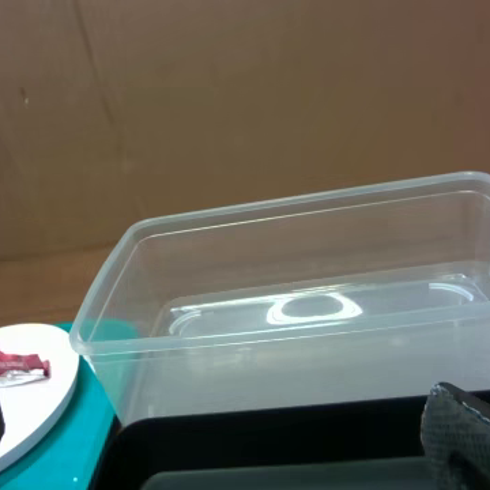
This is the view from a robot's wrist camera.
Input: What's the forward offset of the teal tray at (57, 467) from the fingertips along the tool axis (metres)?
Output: 0.144 m
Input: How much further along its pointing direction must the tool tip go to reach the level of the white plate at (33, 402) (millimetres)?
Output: 202 mm
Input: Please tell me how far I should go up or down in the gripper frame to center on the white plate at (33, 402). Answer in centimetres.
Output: Down: 19.9 cm
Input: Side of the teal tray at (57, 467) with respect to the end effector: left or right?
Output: Left
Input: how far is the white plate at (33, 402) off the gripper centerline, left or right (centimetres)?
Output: Left: 14.7 cm
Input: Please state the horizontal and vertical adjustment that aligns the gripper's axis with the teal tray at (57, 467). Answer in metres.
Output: Left: 0.108 m, down: 0.202 m
